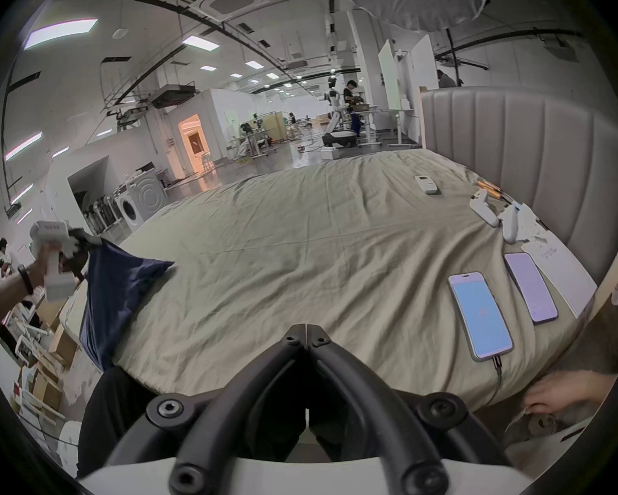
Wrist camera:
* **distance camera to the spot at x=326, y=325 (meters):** 0.276
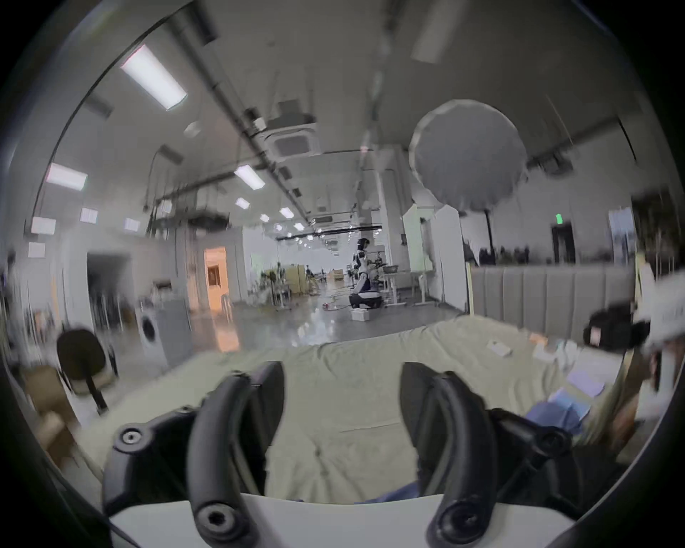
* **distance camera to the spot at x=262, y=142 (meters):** 2.859
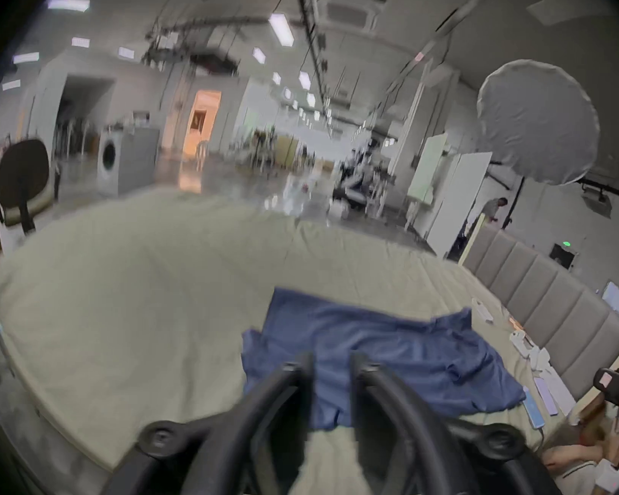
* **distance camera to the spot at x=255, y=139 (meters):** 6.060
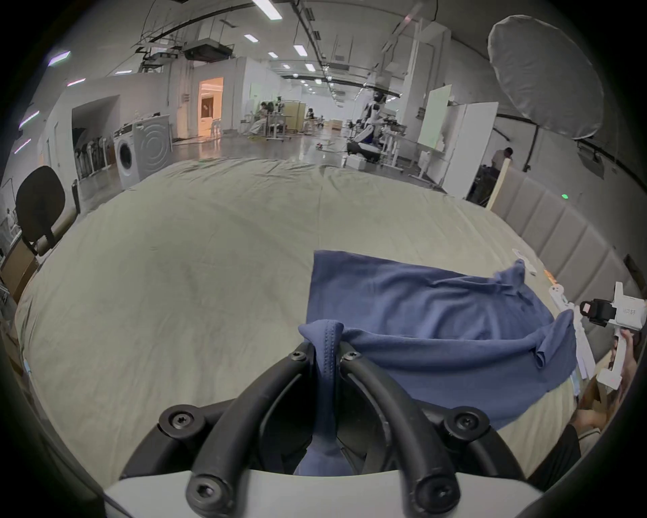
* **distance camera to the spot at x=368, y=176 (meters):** 0.789
